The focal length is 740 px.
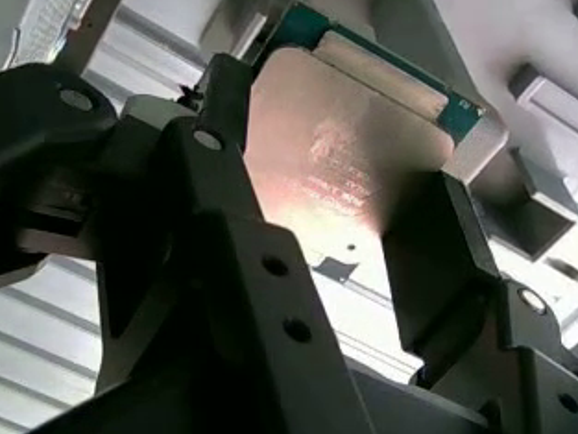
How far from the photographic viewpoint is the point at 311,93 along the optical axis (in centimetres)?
14.1

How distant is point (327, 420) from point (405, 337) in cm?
6.9

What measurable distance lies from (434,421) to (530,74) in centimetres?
30.5

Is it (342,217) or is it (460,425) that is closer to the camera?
(460,425)

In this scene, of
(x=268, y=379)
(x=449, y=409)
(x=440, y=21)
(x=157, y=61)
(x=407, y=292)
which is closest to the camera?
(x=268, y=379)

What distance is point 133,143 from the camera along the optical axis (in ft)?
0.369

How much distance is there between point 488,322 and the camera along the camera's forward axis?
115mm

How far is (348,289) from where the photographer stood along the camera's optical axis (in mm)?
454

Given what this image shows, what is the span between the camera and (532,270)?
448 mm

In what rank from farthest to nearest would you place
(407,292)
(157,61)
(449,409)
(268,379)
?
(157,61), (407,292), (449,409), (268,379)

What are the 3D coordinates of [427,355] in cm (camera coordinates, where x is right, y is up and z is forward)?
(2.4, -2.4, 13.0)

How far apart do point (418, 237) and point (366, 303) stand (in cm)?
32.1

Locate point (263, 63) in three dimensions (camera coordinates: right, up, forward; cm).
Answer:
(-0.5, 2.9, 13.8)

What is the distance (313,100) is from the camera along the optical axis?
0.464 ft

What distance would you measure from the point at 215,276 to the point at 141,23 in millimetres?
299

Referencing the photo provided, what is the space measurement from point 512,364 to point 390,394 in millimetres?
22

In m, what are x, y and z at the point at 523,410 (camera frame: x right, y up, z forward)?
(0.028, -0.023, 0.090)

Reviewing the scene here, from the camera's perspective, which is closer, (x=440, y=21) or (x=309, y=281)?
(x=309, y=281)

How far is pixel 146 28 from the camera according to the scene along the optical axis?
1.179 feet

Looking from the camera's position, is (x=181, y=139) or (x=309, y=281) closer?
(x=309, y=281)

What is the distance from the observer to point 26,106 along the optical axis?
0.323ft

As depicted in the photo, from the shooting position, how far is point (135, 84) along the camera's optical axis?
0.377 meters

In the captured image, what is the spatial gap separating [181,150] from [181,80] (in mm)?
279
